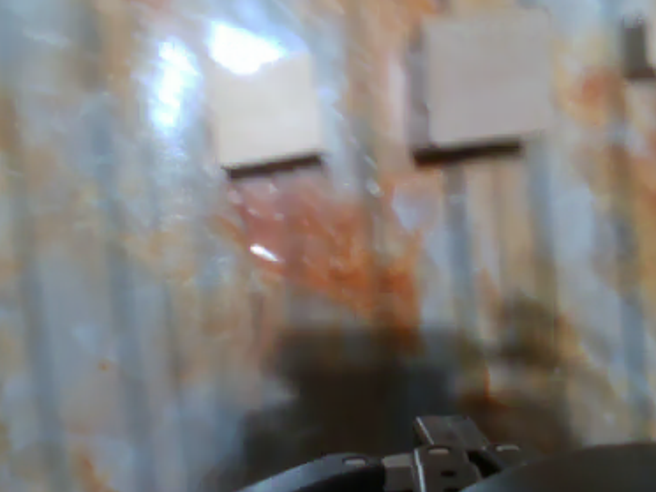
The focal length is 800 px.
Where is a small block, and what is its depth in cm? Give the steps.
Pixel: (489, 99)
Edges: (486, 15), (491, 140)
Span in the image = √((491 − 486)² + (140 − 15)²) = 125 px
Real span ≈ 5.6 cm
Distance from the camera = focal length × real span / span in the image = 800 × 5.6 / 125 = 35.8 cm
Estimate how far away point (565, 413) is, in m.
0.439
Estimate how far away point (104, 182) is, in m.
0.414
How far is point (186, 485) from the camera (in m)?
0.428
